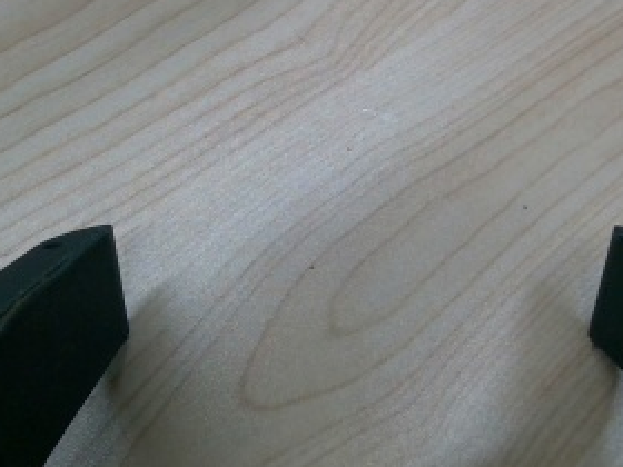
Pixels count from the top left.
Please tell me the depth of the surface at (90, 90) as seen from the camera. Roughly is fine.
=> 151 mm
Which is closest to the camera between the surface at (241, 430) and the surface at (403, 54)?
=> the surface at (241, 430)
Find the real distance, not the image one, between the surface at (403, 54) and the surface at (228, 392). Roughly is fine.
=> 115 mm
Depth reading at the surface at (546, 234)? Roughly is fine.
=> 128 mm
Which has more distance from the camera: the surface at (165, 118) or the surface at (228, 392)?
=> the surface at (165, 118)
Estimate the camera's range to the surface at (176, 212). Roughly is fine.
=> 133 mm
